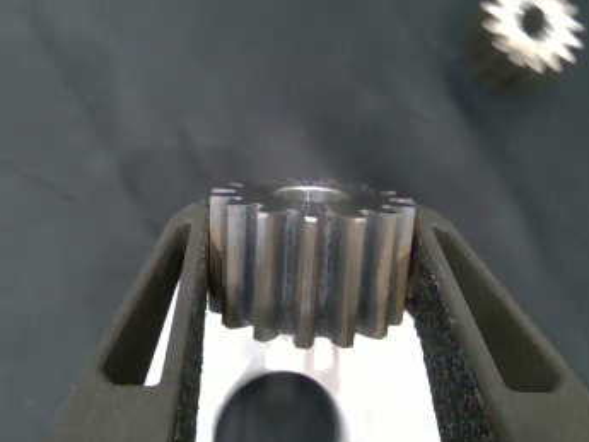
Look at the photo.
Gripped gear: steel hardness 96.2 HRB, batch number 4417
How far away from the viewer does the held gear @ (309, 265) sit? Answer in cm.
Approx. 10.3 centimetres

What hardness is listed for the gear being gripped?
96.2 HRB

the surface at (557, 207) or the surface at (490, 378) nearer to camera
The surface at (490, 378)

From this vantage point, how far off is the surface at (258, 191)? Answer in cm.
Approx. 11.5 centimetres

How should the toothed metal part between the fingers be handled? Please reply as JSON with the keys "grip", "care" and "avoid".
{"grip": "hold it firmly from opposite sides across the teeth", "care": "keep it level and set it down gently", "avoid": "dropping it or knocking the teeth against hard surfaces"}

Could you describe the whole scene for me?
Two dark gripper fingers with open, cut-out frames come in from the bottom and pinch a steel gear with long straight teeth and a round hole in its top. Below it are a bright white area and a dark round shape at the bottom edge. The background is a dark grey surface, with a second, blurry gear in the top right corner.

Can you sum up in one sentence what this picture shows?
A gripper with two dark fingers holds a metal gear above a dark surface, with another gear lying at the upper right.

